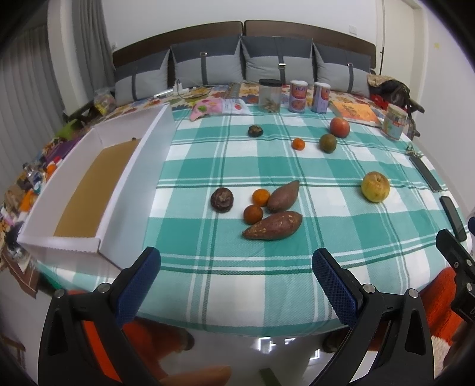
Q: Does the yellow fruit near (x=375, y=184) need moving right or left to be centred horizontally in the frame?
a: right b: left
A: b: left
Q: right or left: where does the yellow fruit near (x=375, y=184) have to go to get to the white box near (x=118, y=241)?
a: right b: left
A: b: left
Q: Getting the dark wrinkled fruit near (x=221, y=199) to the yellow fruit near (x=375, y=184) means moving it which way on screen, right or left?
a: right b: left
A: a: right
